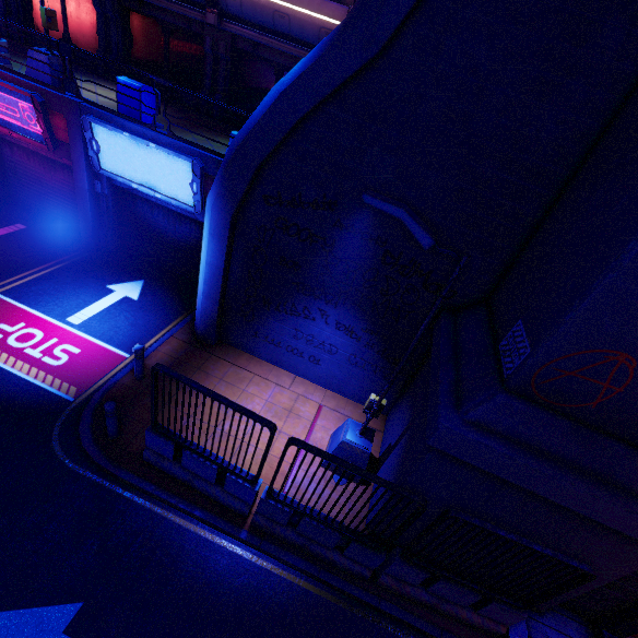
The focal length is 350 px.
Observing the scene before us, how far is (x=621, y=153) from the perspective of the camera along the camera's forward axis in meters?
4.91

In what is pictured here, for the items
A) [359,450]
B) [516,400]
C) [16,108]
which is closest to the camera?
[516,400]

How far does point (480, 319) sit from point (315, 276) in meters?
3.86

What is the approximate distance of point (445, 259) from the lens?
7.51m

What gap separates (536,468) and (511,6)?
684cm

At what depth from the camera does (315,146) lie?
717 cm

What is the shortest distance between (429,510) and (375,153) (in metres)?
6.93

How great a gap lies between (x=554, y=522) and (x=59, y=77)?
1698cm

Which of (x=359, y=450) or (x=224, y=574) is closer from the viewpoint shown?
(x=224, y=574)

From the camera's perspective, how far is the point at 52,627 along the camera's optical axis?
522 centimetres

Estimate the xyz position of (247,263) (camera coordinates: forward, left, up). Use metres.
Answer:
(9.07, 1.85, 1.42)

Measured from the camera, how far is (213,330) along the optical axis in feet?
33.5

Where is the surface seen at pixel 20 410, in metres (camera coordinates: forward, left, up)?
(7.62, 6.56, -2.01)

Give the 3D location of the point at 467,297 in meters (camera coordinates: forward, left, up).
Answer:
(7.78, -3.29, 0.47)

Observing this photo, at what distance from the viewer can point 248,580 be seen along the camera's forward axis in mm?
6365

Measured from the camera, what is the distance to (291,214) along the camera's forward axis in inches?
317

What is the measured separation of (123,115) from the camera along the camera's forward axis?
10019 mm

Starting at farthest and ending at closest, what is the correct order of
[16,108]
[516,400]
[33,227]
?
[33,227] > [16,108] > [516,400]

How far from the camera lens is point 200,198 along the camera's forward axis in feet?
33.2

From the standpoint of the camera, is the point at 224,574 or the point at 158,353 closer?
the point at 224,574

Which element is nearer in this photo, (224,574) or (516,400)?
(516,400)

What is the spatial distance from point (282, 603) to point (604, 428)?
6.11 metres

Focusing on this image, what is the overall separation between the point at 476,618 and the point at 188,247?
12.7 m
